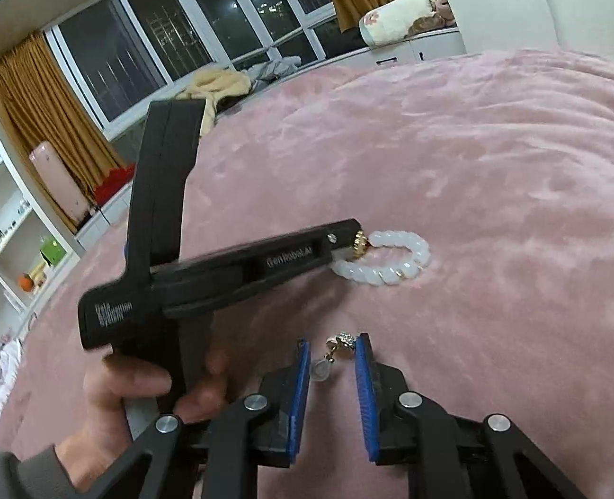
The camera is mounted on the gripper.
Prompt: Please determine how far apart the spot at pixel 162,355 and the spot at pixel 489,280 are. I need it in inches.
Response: Close to 5.8 inches.

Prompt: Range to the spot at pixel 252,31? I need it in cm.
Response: Around 227.2 centimetres.

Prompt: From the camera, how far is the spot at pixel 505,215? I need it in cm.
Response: Roughly 13.0 centimetres.

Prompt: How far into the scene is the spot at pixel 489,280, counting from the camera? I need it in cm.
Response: The depth is 11.1 centimetres.

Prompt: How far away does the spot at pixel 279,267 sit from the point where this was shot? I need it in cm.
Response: Somewhere near 12.0 centimetres.

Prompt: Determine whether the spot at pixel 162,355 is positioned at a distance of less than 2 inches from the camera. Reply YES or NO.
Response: NO

